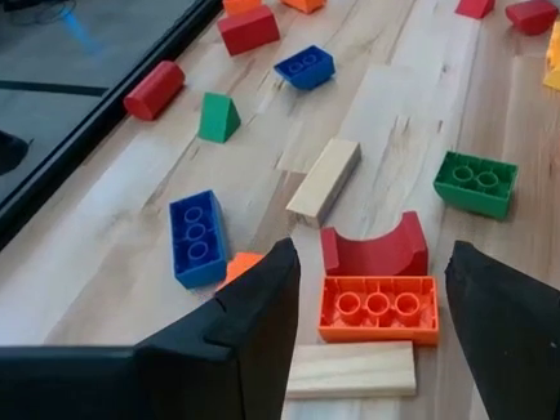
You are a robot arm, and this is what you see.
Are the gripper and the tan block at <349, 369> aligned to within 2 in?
No.

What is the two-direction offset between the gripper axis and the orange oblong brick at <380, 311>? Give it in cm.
Right 1.6 cm, down 8.8 cm.

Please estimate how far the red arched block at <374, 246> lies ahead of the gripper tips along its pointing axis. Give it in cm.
14.3 cm.

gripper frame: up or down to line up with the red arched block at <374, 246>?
Down.

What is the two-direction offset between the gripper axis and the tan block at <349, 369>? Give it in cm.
Left 0.2 cm, down 10.4 cm.

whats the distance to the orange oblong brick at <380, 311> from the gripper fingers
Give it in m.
0.135 m.

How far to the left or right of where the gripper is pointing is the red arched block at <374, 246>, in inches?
Right 0.6 in.

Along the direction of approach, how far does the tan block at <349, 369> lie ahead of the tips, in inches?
2.9 in.

